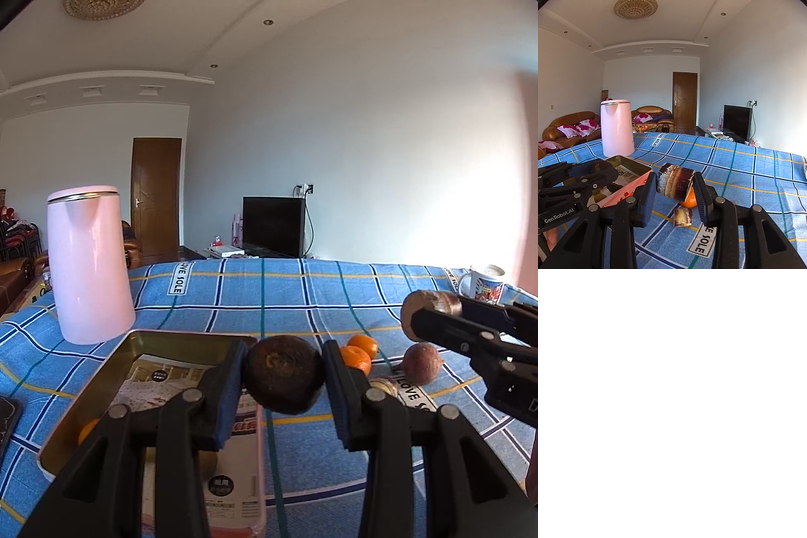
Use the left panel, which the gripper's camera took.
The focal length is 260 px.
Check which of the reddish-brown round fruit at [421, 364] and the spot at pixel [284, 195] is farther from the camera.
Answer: The more distant is the spot at pixel [284, 195].
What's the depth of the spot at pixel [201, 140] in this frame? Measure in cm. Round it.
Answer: I'd estimate 343cm.
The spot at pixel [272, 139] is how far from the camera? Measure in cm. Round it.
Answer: About 211cm from the camera.
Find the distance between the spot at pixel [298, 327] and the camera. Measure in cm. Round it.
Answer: Approximately 37cm.
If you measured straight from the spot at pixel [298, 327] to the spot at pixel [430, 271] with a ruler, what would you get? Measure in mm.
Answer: Around 386mm, point to point.
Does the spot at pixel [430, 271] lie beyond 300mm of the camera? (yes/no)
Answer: Yes
